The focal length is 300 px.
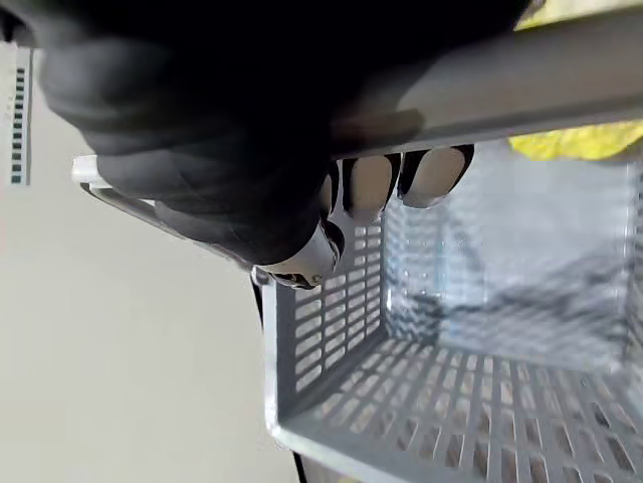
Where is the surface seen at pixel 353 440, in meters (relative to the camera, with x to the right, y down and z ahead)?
(0.031, 0.147, 0.236)

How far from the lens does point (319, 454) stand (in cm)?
23.1

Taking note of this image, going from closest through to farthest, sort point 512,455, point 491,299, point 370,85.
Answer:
point 370,85, point 512,455, point 491,299

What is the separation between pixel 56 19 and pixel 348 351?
306 millimetres

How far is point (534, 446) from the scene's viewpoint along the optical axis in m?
0.210

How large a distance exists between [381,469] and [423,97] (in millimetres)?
237

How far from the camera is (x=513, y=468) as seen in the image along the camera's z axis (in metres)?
0.200

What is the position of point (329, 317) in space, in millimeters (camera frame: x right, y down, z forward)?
(14, 60, 278)

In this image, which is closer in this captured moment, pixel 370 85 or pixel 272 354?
pixel 370 85

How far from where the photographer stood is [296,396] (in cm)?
25.9

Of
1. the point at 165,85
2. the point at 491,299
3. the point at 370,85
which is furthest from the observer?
the point at 491,299

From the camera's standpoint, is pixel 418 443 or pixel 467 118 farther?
pixel 418 443

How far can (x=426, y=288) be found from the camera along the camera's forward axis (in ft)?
1.083

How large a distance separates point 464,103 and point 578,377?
30.7 centimetres

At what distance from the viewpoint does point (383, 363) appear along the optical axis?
12.08 inches

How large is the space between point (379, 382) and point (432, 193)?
0.787 ft

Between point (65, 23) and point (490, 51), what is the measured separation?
64mm

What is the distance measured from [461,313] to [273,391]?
20.6cm

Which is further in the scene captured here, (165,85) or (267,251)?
(267,251)

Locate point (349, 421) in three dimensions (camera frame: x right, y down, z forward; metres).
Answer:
(0.030, 0.142, 0.253)

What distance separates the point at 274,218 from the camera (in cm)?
6.8

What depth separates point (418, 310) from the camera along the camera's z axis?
1.096 ft

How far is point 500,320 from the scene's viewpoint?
297mm
